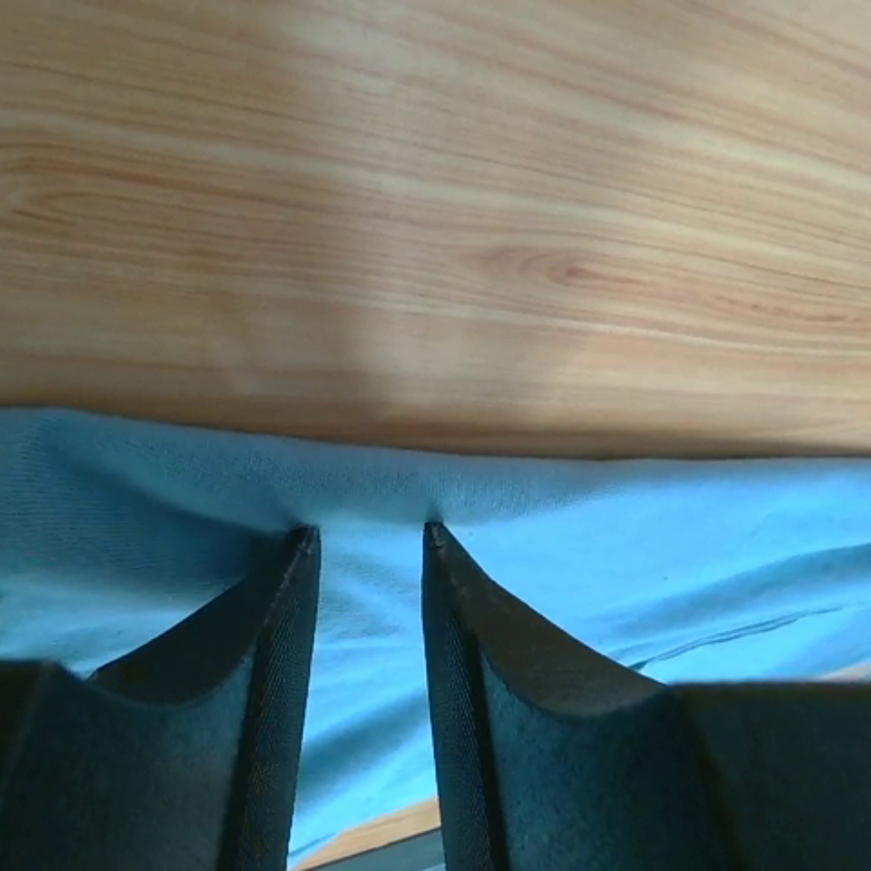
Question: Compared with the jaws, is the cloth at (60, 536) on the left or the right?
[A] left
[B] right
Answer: [A] left

